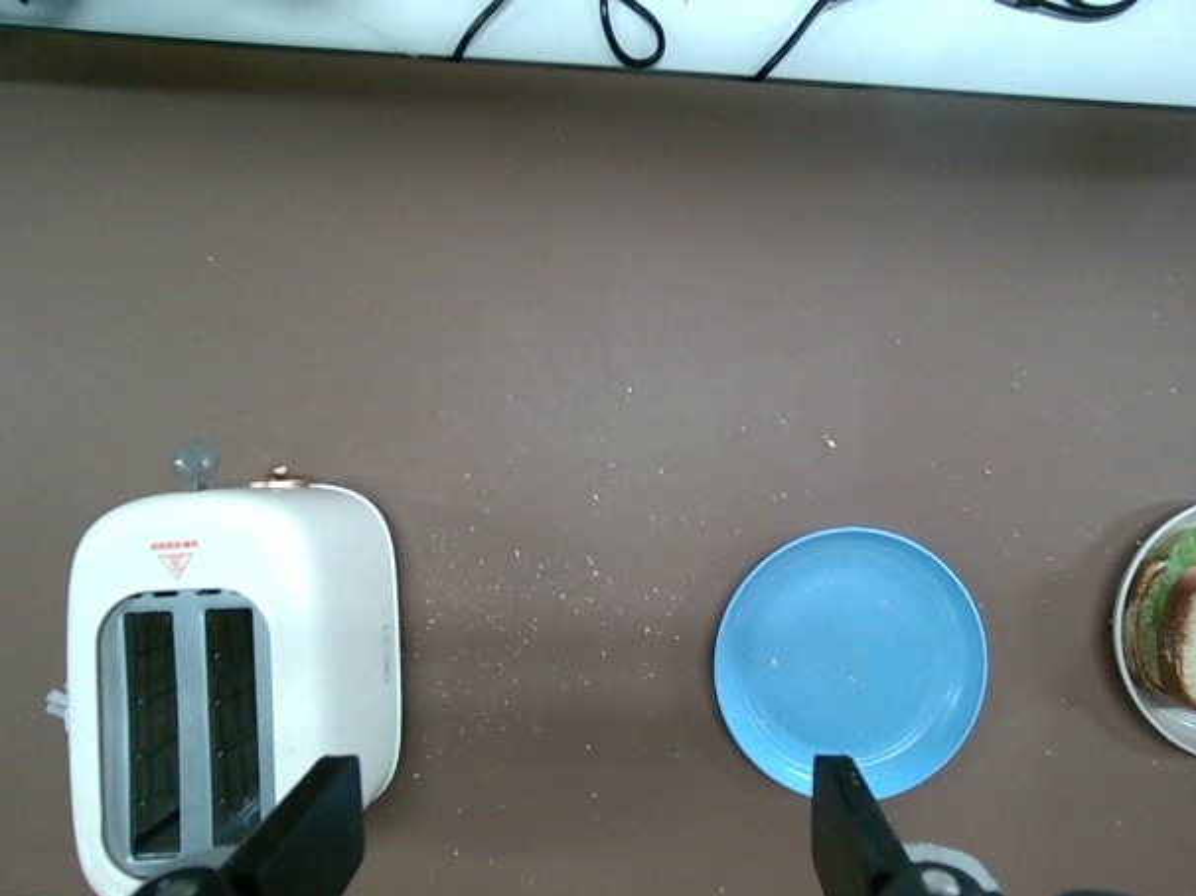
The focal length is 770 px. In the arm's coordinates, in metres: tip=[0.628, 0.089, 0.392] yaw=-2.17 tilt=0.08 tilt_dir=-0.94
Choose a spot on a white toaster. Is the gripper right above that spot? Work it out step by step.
White toaster: at (233, 626)
Going straight down, the gripper lands at: (611, 560)
Offset right in the picture ≈ -0.203 m
Offset up in the picture ≈ -0.015 m
Picture right, in the arm's axes = (cos(yaw), sin(yaw)) = (cos(-2.17), sin(-2.17)) = (-0.564, -0.826)
Picture up, in the arm's axes = (-sin(yaw), cos(yaw)) = (0.826, -0.564)
Move = offset right × picture right + offset up × picture up = -0.203 × (-0.564, -0.826) + (-0.015) × (0.826, -0.564) = (0.102, 0.176) m
Goal = tip + move = (0.628, 0.089) + (0.102, 0.176) = (0.730, 0.265) m
Distance to move = √(0.102² + 0.176²) = 0.203 m
Lined up (within 0.02 m)? 0.203 ≥ 0.02, so no
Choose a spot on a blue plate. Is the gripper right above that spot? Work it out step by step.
Blue plate: at (853, 640)
Going straight down, the gripper lands at: (611, 560)
Offset right in the picture ≈ 0.177 m
Offset up in the picture ≈ -0.063 m
Picture right, in the arm's axes = (cos(yaw), sin(yaw)) = (cos(-2.17), sin(-2.17)) = (-0.564, -0.826)
Picture up, in the arm's axes = (-sin(yaw), cos(yaw)) = (0.826, -0.564)
Move = offset right × picture right + offset up × picture up = 0.177 × (-0.564, -0.826) + (-0.063) × (0.826, -0.564) = (-0.152, -0.111) m
Goal = tip + move = (0.628, 0.089) + (-0.152, -0.111) = (0.476, -0.022) m
Distance to move = √((-0.152)² + (-0.111)²) = 0.188 m
Lined up (within 0.02 m)? 0.188 ≥ 0.02, so no
